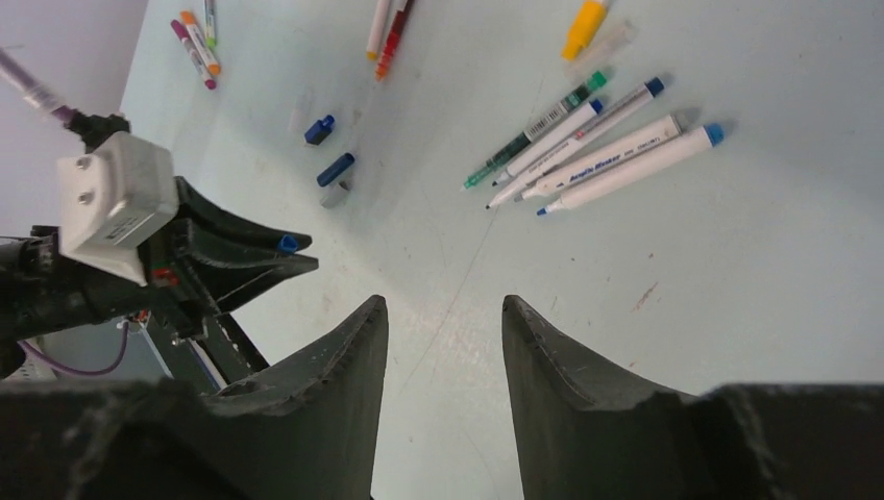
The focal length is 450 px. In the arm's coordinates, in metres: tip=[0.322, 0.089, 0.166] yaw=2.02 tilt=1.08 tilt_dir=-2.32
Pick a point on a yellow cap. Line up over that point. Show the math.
Yellow cap: at (584, 33)
Where the gripper would land: (591, 295)
Gap right in the image ≈ 0.007 m
Gap up in the image ≈ 0.163 m
Image right, in the arm's axes = (cos(yaw), sin(yaw)) = (cos(2.02), sin(2.02)) = (-0.434, 0.901)
Image up, in the arm's axes = (-sin(yaw), cos(yaw)) = (-0.901, -0.434)
Move = gap right * image right + gap up * image up = 0.007 * (-0.434, 0.901) + 0.163 * (-0.901, -0.434) = (-0.150, -0.064) m
Goal = tip + move = (0.322, 0.089) + (-0.150, -0.064) = (0.172, 0.025) m
Length of the move = sqrt((-0.150)^2 + (-0.064)^2) = 0.163 m
Lined up before the move (within 0.02 m)? 0.163 >= 0.02, so no
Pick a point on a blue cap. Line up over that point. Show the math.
Blue cap: at (713, 129)
Where the gripper would land: (591, 295)
Gap right in the image ≈ 0.073 m
Gap up in the image ≈ 0.088 m
Image right, in the arm's axes = (cos(yaw), sin(yaw)) = (cos(2.02), sin(2.02)) = (-0.434, 0.901)
Image up, in the arm's axes = (-sin(yaw), cos(yaw)) = (-0.901, -0.434)
Move = gap right * image right + gap up * image up = 0.073 * (-0.434, 0.901) + 0.088 * (-0.901, -0.434) = (-0.111, 0.028) m
Goal = tip + move = (0.322, 0.089) + (-0.111, 0.028) = (0.211, 0.117) m
Length of the move = sqrt((-0.111)^2 + 0.028^2) = 0.114 m
Lined up before the move (within 0.02 m)? 0.114 >= 0.02, so no
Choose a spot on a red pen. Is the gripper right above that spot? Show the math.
Red pen: at (400, 20)
Where the gripper would land: (591, 295)
Gap right in the image ≈ -0.142 m
Gap up in the image ≈ 0.225 m
Image right, in the arm's axes = (cos(yaw), sin(yaw)) = (cos(2.02), sin(2.02)) = (-0.434, 0.901)
Image up, in the arm's axes = (-sin(yaw), cos(yaw)) = (-0.901, -0.434)
Move = gap right * image right + gap up * image up = -0.142 * (-0.434, 0.901) + 0.225 * (-0.901, -0.434) = (-0.141, -0.226) m
Goal = tip + move = (0.322, 0.089) + (-0.141, -0.226) = (0.181, -0.137) m
Length of the move = sqrt((-0.141)^2 + (-0.226)^2) = 0.266 m
Lined up (within 0.02 m)? 0.266 >= 0.02, so no
